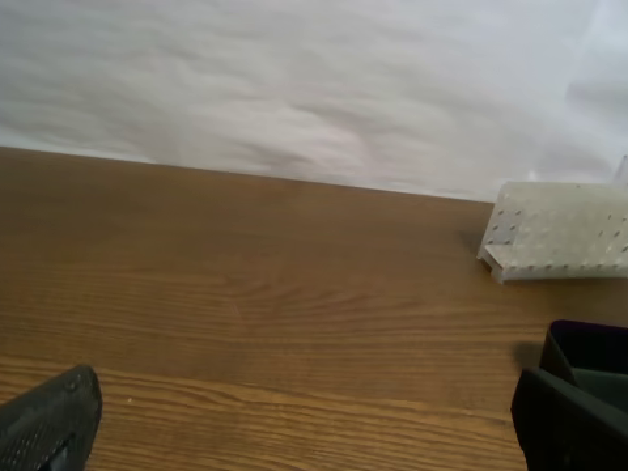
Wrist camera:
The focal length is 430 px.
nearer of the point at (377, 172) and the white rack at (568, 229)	The white rack at (568, 229)
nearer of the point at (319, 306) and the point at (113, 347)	The point at (113, 347)
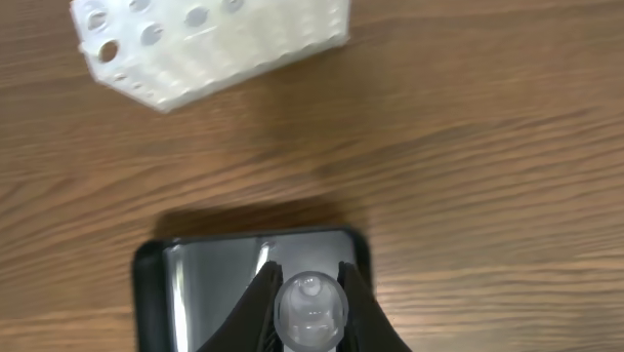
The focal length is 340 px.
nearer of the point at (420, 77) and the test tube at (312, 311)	The test tube at (312, 311)
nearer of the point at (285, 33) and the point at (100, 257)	The point at (285, 33)
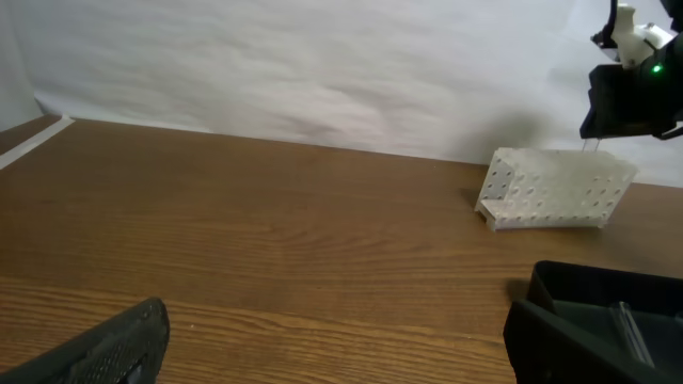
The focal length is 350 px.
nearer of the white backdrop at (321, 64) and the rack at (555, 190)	The rack
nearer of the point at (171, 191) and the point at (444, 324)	The point at (444, 324)
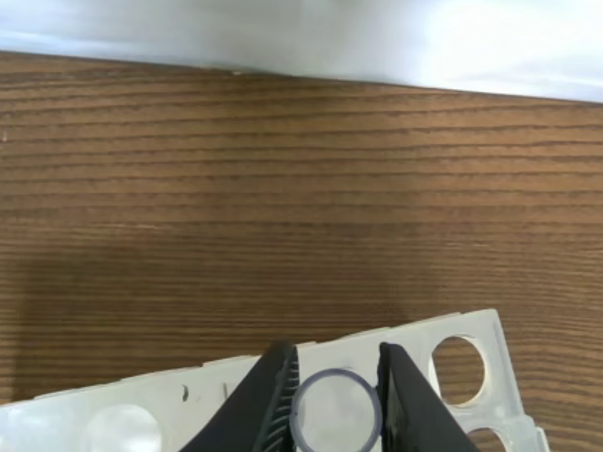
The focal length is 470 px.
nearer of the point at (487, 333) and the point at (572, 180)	The point at (487, 333)
